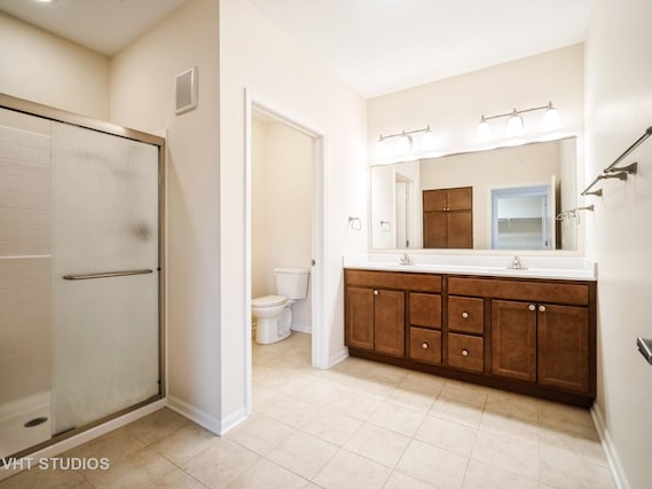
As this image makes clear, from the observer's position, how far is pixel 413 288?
260 cm

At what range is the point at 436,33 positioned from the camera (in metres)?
2.33

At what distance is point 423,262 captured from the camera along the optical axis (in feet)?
10.0

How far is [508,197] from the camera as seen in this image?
275cm

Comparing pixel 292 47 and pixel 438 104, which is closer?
pixel 292 47

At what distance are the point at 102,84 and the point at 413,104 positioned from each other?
279cm

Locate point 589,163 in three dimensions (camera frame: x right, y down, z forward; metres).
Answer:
(1.79, -0.55, 2.23)

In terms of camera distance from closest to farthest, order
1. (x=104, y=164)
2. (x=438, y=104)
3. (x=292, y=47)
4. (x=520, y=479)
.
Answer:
1. (x=520, y=479)
2. (x=104, y=164)
3. (x=292, y=47)
4. (x=438, y=104)

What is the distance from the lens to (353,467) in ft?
5.02

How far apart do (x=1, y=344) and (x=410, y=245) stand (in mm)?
3158

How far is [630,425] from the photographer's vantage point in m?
1.32

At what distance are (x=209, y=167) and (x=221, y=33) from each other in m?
0.77

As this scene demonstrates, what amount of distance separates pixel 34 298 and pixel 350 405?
2.18m

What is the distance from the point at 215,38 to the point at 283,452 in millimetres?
2312

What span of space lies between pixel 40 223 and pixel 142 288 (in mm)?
645

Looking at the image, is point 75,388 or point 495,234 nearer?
point 75,388

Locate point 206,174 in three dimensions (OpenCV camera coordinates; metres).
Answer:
(-0.71, -0.42, 1.86)

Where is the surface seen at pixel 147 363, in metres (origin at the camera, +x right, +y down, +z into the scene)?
(-1.17, 0.78, 2.02)

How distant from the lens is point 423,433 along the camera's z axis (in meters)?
1.81

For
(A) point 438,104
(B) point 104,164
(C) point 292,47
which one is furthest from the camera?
(A) point 438,104

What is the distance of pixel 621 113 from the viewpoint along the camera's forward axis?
1.44 meters

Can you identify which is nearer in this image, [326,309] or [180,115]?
[180,115]

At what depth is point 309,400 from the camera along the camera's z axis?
2.17 metres
